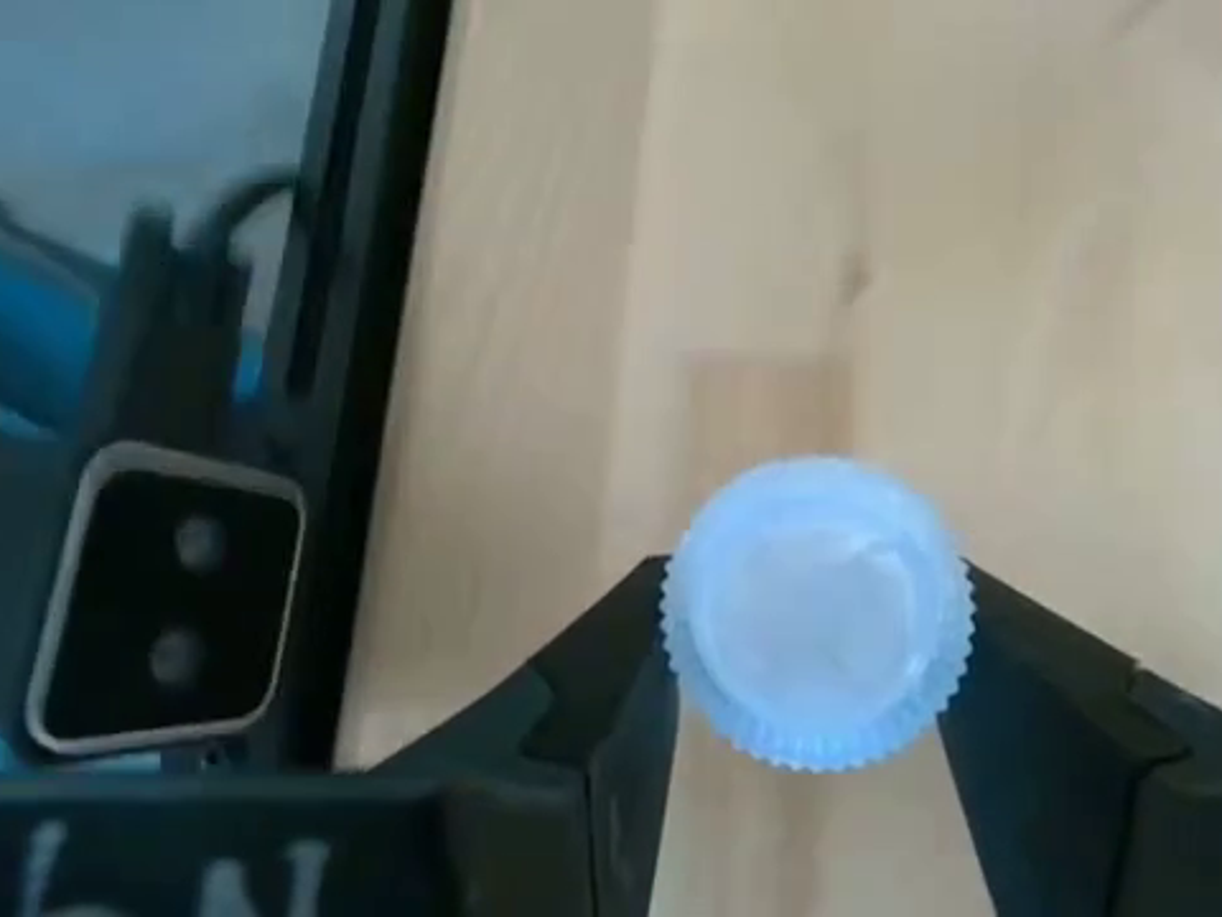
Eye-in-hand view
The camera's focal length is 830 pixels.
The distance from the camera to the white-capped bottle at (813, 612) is 8 cm.
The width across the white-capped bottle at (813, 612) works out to 3 cm.
